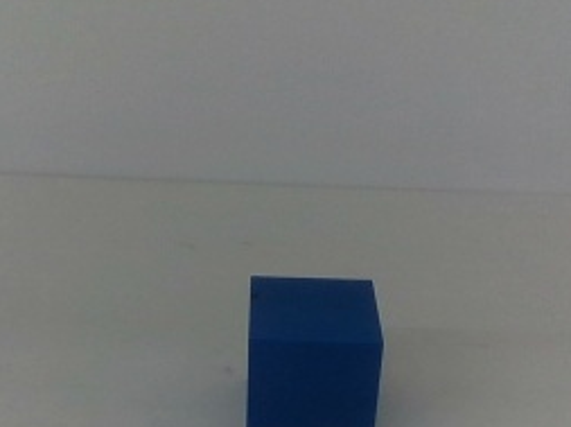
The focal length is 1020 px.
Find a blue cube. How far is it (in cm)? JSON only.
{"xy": [314, 342], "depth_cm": 37.5}
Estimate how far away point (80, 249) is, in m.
0.558
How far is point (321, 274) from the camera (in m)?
0.539
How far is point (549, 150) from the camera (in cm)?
62.8
